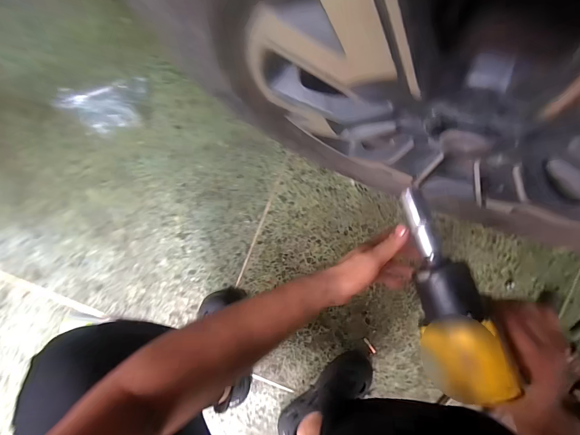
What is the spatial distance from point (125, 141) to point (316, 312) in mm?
711

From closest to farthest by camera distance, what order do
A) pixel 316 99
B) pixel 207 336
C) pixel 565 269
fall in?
pixel 207 336, pixel 316 99, pixel 565 269

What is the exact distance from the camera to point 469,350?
0.278 meters

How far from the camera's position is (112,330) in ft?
1.425

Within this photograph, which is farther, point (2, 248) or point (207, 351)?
point (2, 248)

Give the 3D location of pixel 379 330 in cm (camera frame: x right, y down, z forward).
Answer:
(24.4, 30.9, 79.4)

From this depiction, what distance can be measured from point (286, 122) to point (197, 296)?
1.795 ft

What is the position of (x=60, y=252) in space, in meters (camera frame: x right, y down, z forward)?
(-0.619, 0.094, 0.784)

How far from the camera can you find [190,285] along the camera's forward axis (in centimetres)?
79.0

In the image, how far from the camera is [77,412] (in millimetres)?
241

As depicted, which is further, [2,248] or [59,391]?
[2,248]

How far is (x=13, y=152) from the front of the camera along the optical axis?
87.0 cm

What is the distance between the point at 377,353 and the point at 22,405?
727mm

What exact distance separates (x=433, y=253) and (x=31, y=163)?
3.376 feet

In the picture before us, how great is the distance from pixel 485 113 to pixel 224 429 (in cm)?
90.5

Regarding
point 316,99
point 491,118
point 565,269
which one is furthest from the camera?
point 565,269

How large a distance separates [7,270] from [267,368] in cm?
73.4

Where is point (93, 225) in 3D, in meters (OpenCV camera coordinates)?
(-0.539, 0.023, 0.800)

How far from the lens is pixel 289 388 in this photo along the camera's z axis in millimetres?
791

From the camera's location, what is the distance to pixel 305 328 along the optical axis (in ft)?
2.634

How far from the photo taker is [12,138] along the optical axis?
34.54 inches

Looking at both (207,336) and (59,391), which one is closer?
(207,336)

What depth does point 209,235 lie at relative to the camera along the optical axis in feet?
2.605
